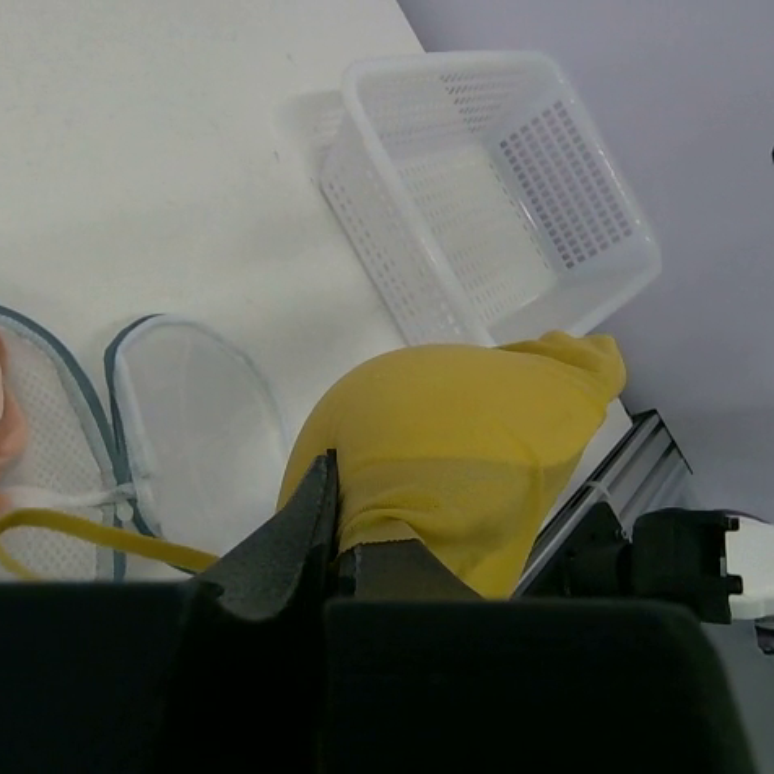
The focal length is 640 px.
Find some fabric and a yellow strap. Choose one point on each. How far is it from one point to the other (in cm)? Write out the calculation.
Fabric: pixel (457, 439), depth ≈ 13.9 cm
Yellow strap: pixel (70, 527), depth ≈ 27.7 cm
Offset in the image plane ≈ 15.9 cm
Depth offset = 27.7 − 13.9 = 13.8 cm
Straight-line distance = √(offset in the image plane² + depth offset²) = √(15.9² + 13.8²) = 21.1 cm
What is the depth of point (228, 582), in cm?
7.7
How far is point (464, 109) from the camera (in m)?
0.626
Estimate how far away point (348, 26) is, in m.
0.646
